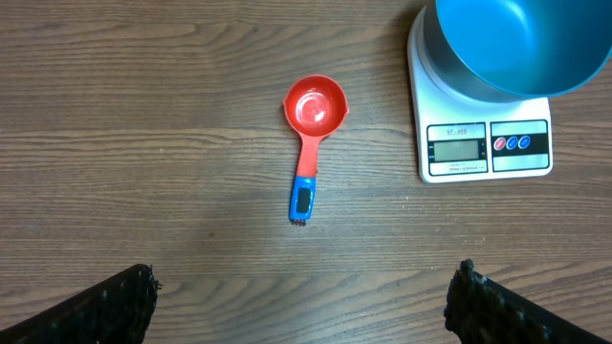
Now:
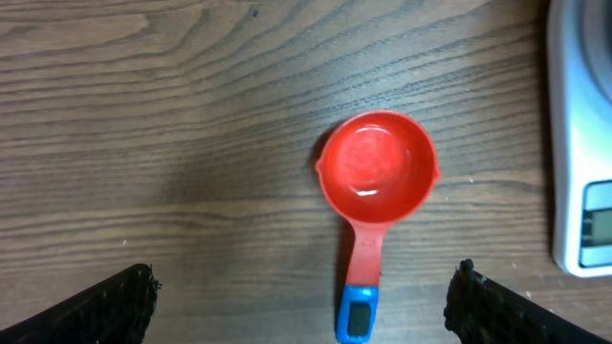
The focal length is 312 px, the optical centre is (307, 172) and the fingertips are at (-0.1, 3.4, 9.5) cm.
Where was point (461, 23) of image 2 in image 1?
[365, 45]
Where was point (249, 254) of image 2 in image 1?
[238, 162]
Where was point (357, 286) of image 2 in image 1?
[303, 177]
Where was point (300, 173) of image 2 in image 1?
[273, 116]
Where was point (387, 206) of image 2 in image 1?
[321, 128]
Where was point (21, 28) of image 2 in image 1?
[122, 25]
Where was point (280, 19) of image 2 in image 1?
[269, 34]
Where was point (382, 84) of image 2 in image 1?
[323, 72]
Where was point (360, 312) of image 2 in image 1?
[304, 195]
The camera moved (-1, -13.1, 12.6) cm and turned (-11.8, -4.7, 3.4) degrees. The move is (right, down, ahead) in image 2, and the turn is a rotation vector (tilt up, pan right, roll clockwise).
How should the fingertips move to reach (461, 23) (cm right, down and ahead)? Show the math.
Same point in image 1: (365, 45)
Lens distortion: small
Without the rotation = (365, 45) rotated by (11.8, 4.7, -3.4) degrees = (390, -46)
Parallax in x = 390 - 461 = -71 px
Pixels from centre = 390 - 307 = 83 px
Depth = (focal length * move right - pixels from centre * move ahead) / parallax = (312 * (-1) - 83 * 12.6) / (-71) = (-312 - 1045.8) / (-71) = -1357.8 / (-71) = 19.1 cm
Right of the camera ≈ 9.6 cm
Down from the camera ≈ -9.3 cm
Offset = (right, down, depth) - fingertips = (9.6, -9.3, 19.1) - (-0.1, 3.4, 9.5) = (9.7, -12.7, 9.6) cm
Between the fingers? no
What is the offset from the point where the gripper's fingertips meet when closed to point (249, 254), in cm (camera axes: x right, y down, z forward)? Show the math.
Same point in image 1: (238, 162)
Lens distortion: small
Without the rotation = (238, 162) rotated by (11.8, 4.7, -3.4) degrees = (261, 100)
Parallax in y = 100 - 254 = -154 px
Pixels from centre = 100 - 172 = -72 px
Depth = (focal length * move down - pixels from centre * move ahead) / parallax = (312 * (-13.1) - (-72) * 12.6) / (-154) = (-4087.2 - (-907.2)) / (-154) = -3180 / (-154) = 20.6 cm
Right of the camera = (x - centre x) * depth / focal length = (249 - 307) * 20.6 / 312 = -3.8 cm
Down from the camera = (y - centre y) * depth / focal length = (254 - 172) * 20.6 / 312 = 5.4 cm
Offset = (right, down, depth) - fingertips = (-3.8, 5.4, 20.6) - (-0.1, 3.4, 9.5) = (-3.7, 2.0, 11.1) cm
Between the fingers? no
